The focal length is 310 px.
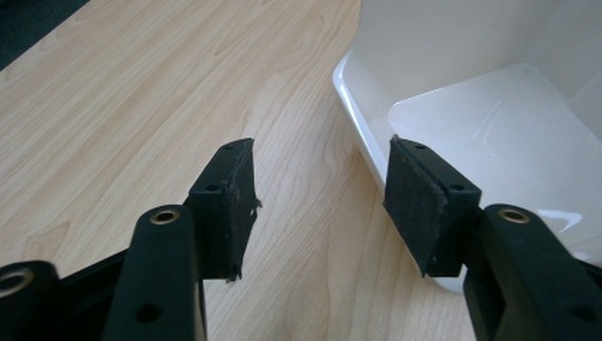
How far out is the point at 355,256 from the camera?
0.19 metres

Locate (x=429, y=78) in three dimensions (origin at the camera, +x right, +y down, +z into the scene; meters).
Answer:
(0.095, -0.068, 0.228)

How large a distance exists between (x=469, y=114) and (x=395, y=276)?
133 mm

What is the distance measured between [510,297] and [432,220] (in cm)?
2.7

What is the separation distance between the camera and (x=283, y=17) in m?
0.30

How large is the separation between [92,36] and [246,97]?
193mm

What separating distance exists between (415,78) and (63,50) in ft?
1.10

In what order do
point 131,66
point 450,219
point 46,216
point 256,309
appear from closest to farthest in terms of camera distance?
point 450,219 → point 256,309 → point 46,216 → point 131,66

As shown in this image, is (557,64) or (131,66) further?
(131,66)

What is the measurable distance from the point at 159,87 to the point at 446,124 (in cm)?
23.7

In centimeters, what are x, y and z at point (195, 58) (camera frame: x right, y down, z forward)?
(-9.7, -10.2, 28.1)

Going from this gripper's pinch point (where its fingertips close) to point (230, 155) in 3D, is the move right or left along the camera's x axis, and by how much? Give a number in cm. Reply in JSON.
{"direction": "left", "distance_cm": 3.2}

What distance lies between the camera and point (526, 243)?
6.3cm

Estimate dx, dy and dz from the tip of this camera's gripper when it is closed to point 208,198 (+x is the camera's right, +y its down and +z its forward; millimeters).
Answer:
(-34, 5, -33)

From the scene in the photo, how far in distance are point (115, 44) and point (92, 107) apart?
7.9 centimetres

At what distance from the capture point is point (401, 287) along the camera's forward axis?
17.5cm

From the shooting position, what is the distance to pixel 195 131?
242mm

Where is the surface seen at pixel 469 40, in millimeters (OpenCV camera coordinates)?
(116, -90, 212)

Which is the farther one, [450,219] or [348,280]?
[348,280]

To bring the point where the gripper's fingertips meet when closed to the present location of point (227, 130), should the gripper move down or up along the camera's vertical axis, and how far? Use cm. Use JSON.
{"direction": "up", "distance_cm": 3.4}

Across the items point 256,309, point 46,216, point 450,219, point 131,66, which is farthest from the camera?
point 131,66

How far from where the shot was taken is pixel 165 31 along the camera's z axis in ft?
1.00

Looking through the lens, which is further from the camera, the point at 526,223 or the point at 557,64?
the point at 557,64

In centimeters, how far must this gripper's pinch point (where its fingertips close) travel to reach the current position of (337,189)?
9.7

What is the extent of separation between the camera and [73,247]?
0.21m

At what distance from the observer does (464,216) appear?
78 millimetres

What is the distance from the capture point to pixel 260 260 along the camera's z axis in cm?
19.0
